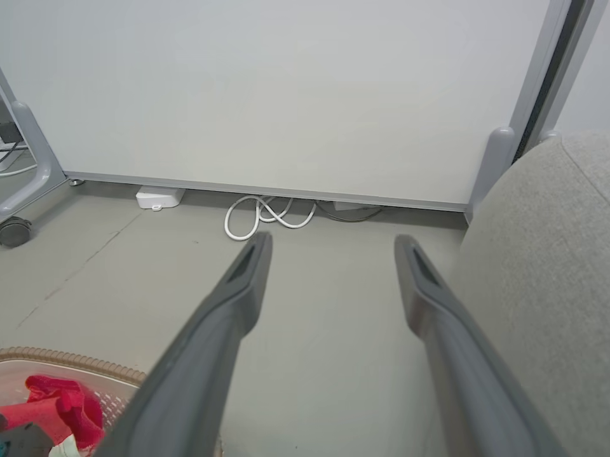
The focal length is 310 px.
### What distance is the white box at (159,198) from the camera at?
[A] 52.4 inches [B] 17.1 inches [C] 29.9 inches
C

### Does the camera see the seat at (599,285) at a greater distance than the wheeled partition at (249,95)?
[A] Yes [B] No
B

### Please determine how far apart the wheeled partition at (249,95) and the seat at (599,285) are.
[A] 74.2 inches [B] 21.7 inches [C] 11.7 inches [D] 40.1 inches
B

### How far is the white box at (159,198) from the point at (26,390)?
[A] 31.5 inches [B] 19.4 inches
B

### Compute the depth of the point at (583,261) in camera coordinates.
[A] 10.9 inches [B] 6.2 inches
B

